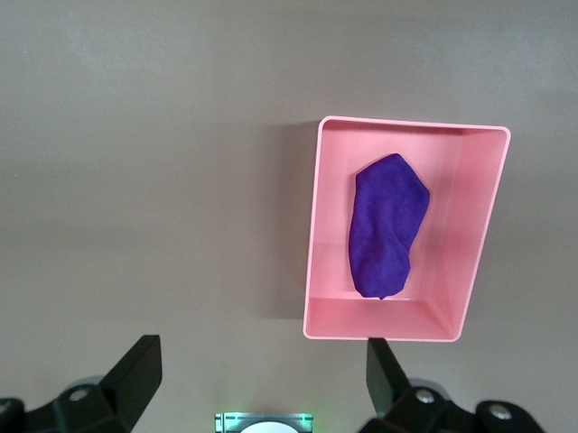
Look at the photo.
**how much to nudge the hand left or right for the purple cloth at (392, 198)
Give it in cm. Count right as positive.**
16.8

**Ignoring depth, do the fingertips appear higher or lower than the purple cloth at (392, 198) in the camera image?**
lower

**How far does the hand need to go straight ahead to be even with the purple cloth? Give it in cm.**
37.5

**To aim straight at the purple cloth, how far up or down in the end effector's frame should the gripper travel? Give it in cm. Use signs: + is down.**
-4.7

